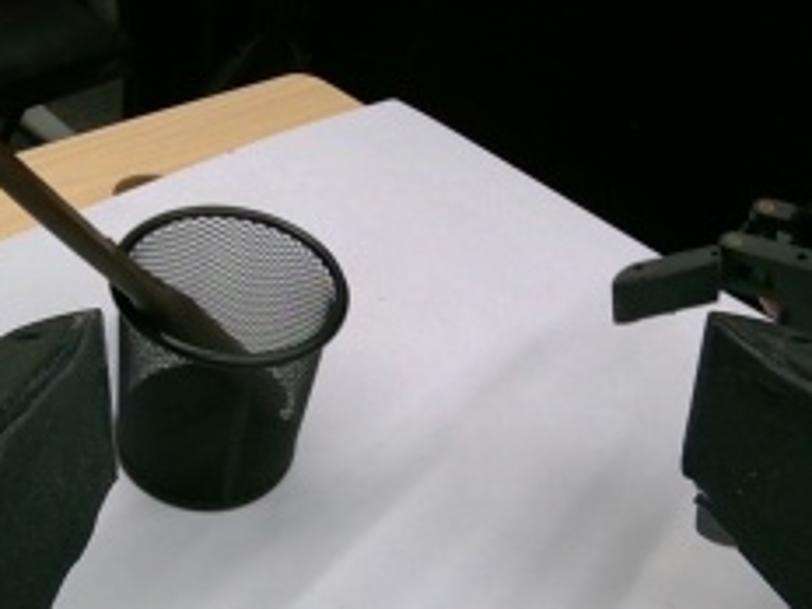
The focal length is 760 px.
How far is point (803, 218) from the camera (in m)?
0.273
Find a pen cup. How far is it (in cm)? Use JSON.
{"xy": [211, 404], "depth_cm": 28.1}
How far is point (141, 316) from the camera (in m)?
0.266
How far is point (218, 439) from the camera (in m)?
0.296
